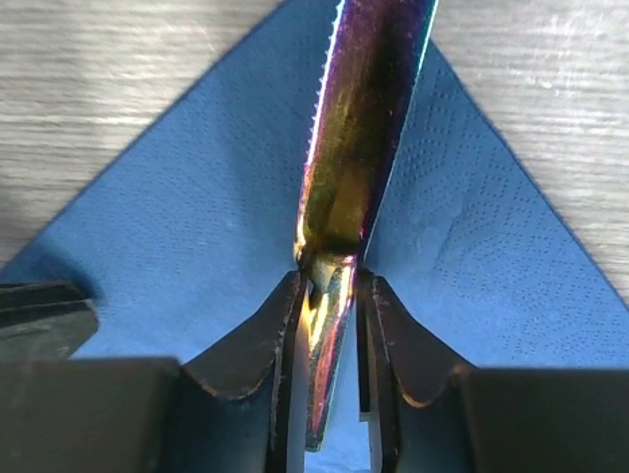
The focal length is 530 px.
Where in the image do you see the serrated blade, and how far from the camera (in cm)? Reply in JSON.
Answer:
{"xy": [373, 77], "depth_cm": 11.0}

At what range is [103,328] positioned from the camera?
7.31 inches

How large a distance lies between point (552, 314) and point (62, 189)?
0.485ft

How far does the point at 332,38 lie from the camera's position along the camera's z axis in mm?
111

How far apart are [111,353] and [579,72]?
0.174m

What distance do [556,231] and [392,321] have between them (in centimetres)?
6.1

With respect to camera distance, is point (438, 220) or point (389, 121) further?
point (438, 220)

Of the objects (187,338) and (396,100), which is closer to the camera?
(396,100)

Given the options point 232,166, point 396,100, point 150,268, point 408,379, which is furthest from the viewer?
point 150,268

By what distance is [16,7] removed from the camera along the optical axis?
11.9 cm

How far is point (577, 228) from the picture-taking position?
0.138 meters

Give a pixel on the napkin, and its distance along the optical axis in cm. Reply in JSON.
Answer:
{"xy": [185, 239], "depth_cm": 15.6}

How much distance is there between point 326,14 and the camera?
0.362ft

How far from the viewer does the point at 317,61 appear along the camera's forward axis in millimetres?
117

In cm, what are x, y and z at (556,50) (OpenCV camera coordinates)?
(5.3, -4.0, 11.0)

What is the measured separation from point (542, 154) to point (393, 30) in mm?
50

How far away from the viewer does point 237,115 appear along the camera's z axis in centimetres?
12.8

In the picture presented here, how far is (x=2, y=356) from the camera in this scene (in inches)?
5.81

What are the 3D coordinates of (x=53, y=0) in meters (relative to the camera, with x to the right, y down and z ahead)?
(-0.057, -0.052, 0.117)
